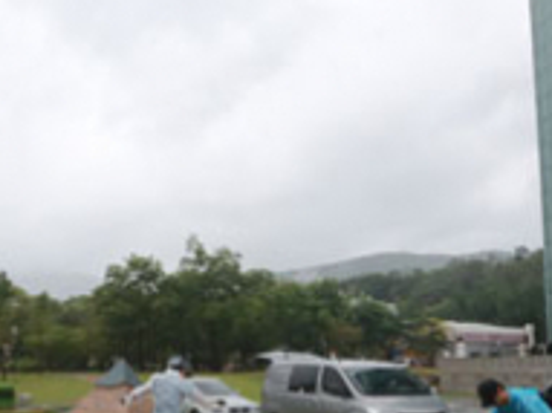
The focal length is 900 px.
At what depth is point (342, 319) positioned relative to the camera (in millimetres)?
67713

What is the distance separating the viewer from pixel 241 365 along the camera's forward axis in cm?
6419

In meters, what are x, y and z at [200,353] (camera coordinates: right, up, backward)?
(-5.50, -10.32, -63.12)

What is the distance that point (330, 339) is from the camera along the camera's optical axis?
65.3 metres

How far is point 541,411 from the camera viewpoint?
810 centimetres

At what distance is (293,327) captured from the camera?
206 ft

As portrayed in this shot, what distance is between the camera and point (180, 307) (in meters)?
60.0

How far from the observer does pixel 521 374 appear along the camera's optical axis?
1342 inches

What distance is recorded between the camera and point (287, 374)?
17.6m

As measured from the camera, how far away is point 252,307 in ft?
198
